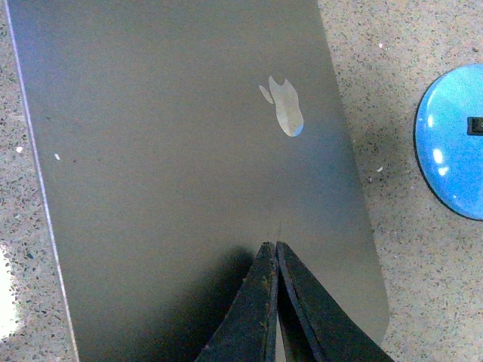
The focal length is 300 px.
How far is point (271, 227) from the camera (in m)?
0.11
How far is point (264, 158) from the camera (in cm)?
11.7
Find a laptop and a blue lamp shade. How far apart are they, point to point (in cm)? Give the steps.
Laptop: at (173, 169), depth ≈ 8.9 cm
Blue lamp shade: at (448, 128), depth ≈ 24.6 cm
Offset across the image ≈ 19.6 cm
Depth offset = 24.6 − 8.9 = 15.7 cm
Distance = √(offset across the image² + depth offset²) = √(19.6² + 15.7²) = 25.1 cm
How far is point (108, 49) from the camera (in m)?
0.08
